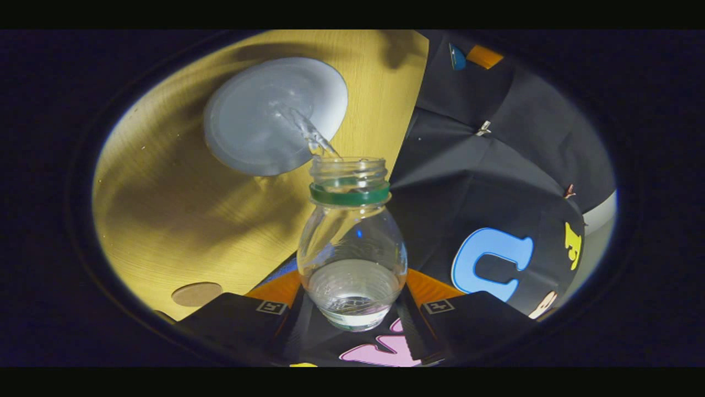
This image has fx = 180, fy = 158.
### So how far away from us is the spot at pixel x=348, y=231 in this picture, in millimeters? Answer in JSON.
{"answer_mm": 82}

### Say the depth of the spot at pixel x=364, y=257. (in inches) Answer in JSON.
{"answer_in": 3.3}

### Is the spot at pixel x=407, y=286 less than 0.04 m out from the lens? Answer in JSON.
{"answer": false}

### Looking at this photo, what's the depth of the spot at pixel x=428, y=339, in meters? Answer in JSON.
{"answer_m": 0.056}

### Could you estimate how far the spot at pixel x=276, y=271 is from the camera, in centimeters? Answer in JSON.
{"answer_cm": 21.2}

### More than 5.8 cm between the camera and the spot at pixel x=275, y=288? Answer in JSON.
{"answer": true}

